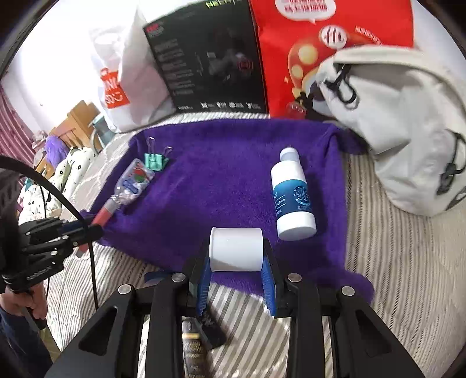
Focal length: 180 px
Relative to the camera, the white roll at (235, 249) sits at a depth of 4.1 inches.
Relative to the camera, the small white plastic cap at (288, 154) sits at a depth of 7.9 inches.
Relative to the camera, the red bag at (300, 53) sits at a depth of 6.6 inches.
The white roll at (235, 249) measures 1.3 inches across.
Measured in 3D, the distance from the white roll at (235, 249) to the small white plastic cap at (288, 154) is 5.6 inches.
